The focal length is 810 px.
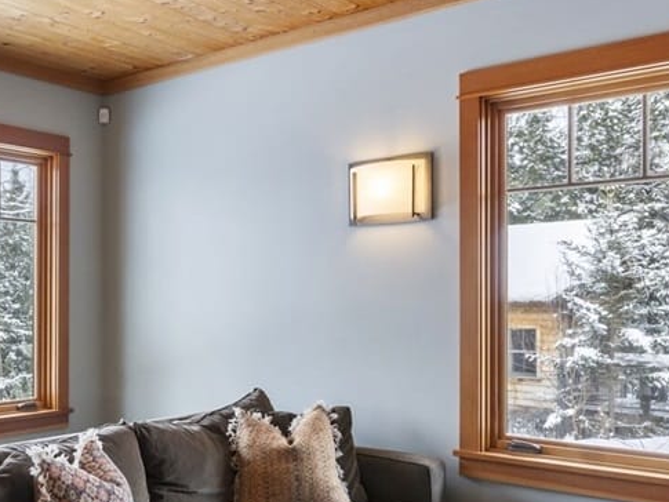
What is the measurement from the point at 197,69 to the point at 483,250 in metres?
1.88

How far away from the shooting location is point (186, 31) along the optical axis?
3.98 metres

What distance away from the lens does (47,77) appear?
4382mm

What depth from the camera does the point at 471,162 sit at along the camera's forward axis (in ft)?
11.5

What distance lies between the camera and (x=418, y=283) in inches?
142

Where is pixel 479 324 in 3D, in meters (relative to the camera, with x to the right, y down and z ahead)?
(0.56, 0.31, 3.43)

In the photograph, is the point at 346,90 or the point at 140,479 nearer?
the point at 140,479

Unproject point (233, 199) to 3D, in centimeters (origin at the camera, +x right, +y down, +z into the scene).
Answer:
(-53, -26, 421)

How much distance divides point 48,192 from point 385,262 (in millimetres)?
1993

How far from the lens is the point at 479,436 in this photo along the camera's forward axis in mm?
3406

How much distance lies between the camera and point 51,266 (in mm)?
4398

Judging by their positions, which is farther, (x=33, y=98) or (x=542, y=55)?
(x=33, y=98)

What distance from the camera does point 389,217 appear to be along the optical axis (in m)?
3.67

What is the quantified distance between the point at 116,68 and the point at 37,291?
4.32 feet

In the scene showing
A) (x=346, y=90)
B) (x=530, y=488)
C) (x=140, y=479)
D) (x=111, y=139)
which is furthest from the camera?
(x=111, y=139)

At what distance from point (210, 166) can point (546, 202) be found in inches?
68.1

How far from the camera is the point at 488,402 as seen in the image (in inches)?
135

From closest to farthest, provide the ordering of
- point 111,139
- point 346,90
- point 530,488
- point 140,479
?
1. point 140,479
2. point 530,488
3. point 346,90
4. point 111,139

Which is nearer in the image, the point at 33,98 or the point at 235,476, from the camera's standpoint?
the point at 235,476

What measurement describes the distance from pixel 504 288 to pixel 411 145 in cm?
73

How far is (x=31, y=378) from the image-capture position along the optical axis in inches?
169

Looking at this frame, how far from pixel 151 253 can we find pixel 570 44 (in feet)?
7.68

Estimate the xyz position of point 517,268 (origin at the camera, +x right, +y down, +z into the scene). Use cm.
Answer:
(71, 8, 349)
